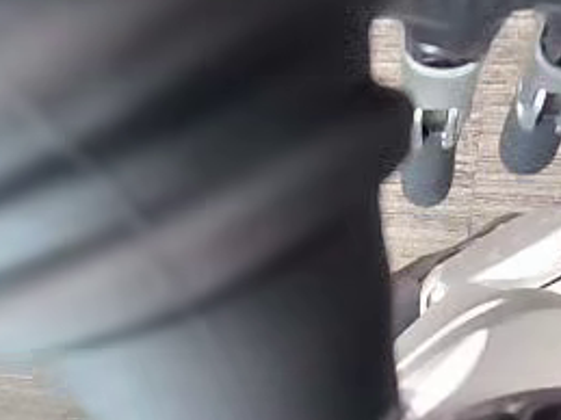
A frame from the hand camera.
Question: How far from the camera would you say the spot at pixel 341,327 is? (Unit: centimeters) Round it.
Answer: Depth: 6 cm.

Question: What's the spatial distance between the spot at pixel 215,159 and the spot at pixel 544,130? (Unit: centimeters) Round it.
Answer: ~14 cm

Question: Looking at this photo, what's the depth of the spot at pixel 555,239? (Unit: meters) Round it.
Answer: It's roughly 0.24 m from the lens.

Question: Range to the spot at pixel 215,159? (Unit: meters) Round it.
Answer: Around 0.05 m.

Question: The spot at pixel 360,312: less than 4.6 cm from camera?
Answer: No

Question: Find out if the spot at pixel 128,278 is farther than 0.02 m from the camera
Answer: Yes

